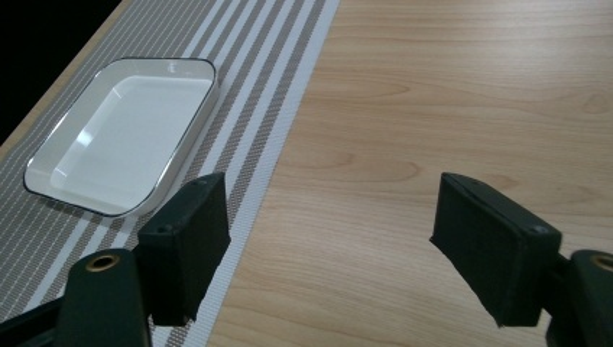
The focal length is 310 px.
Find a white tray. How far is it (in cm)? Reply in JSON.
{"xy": [104, 162], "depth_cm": 27.5}
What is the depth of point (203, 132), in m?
0.256
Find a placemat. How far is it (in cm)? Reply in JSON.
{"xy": [260, 38], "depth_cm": 29.4}
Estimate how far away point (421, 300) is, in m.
0.157
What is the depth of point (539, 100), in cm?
19.0
